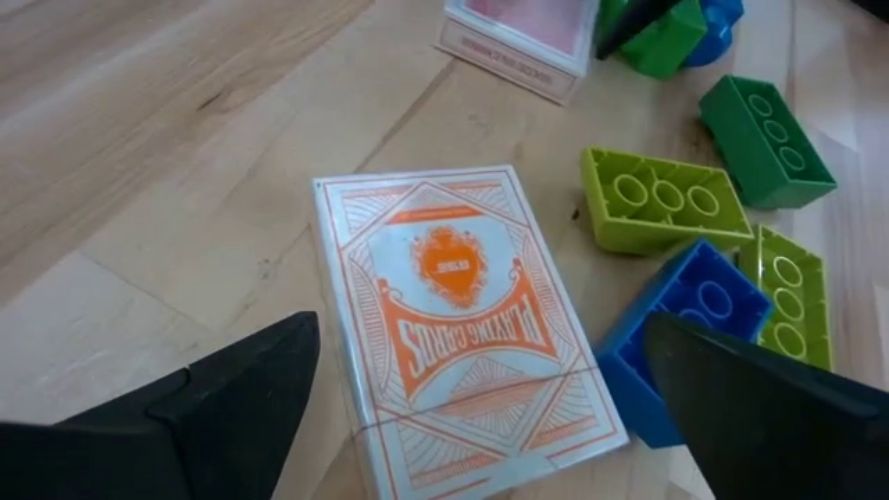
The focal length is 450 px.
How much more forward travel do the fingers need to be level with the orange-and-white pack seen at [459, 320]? Approximately 0.4 inches.
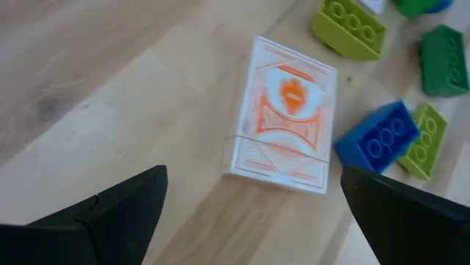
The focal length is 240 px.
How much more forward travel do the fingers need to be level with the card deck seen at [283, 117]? Approximately 1.9 inches.
